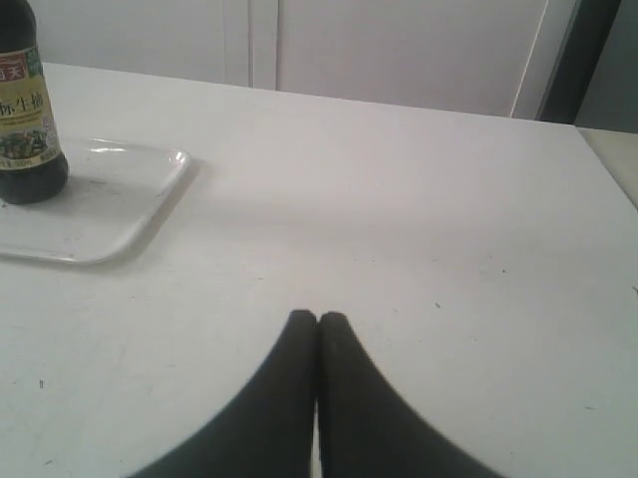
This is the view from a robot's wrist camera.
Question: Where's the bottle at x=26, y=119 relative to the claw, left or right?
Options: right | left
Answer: left

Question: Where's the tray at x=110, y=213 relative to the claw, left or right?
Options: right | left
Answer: left

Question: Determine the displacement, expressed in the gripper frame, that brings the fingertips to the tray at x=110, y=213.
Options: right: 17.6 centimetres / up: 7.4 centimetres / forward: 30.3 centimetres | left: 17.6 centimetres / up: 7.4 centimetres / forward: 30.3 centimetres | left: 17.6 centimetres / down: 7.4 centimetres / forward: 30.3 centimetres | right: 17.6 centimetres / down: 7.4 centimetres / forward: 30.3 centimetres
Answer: left: 17.6 centimetres / down: 7.4 centimetres / forward: 30.3 centimetres

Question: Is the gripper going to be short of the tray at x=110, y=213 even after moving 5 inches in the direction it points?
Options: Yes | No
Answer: Yes

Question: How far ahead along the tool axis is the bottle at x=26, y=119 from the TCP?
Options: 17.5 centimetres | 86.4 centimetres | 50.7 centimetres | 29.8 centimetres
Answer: 29.8 centimetres

